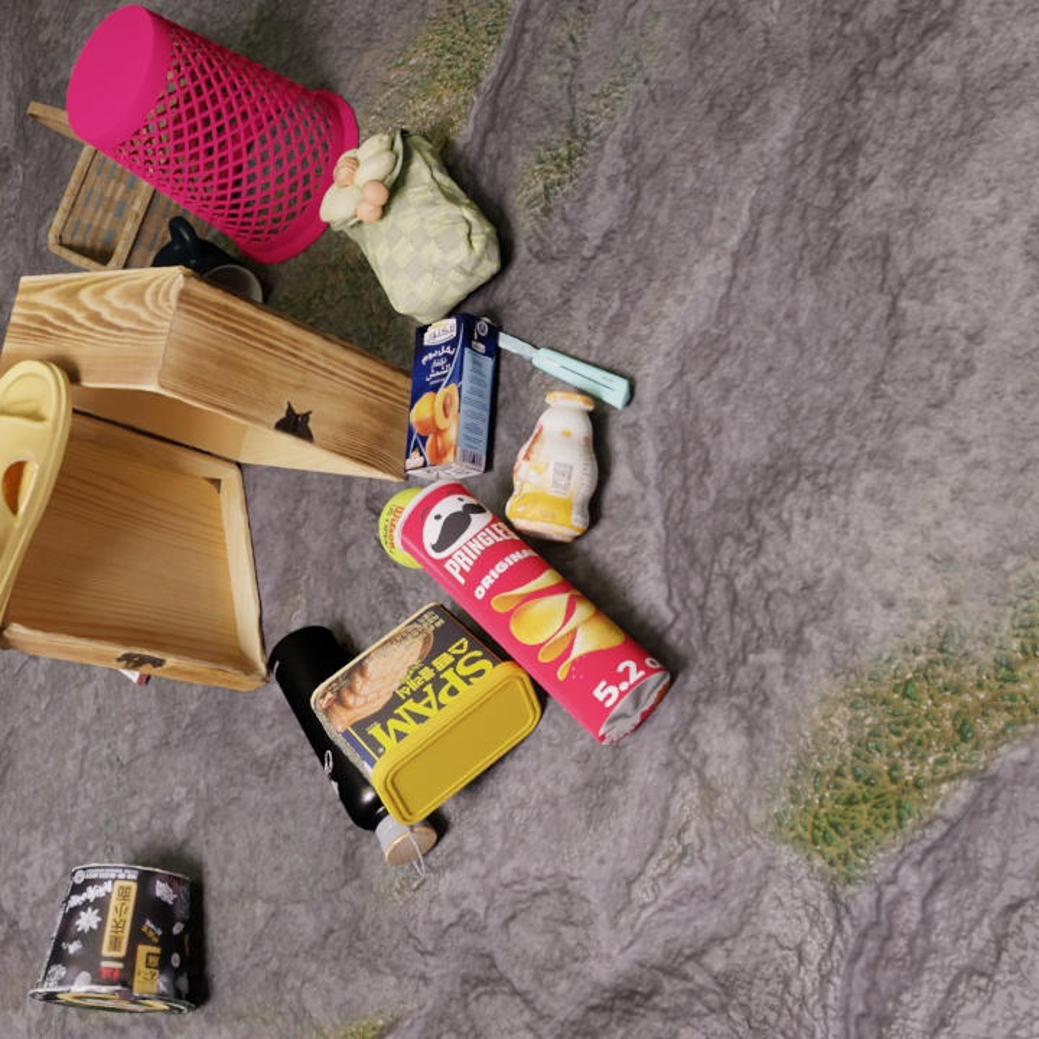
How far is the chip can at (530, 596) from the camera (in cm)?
94.8
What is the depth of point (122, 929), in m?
1.090
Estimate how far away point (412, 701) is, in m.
0.944
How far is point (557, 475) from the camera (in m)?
0.956
